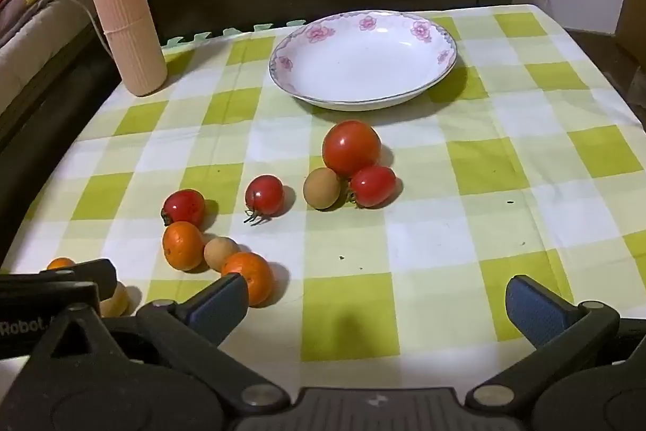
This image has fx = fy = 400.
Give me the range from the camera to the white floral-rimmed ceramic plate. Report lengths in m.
0.410 m.

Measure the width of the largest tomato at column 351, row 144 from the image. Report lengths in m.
0.043 m.

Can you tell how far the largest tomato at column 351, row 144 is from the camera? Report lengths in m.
0.284 m.

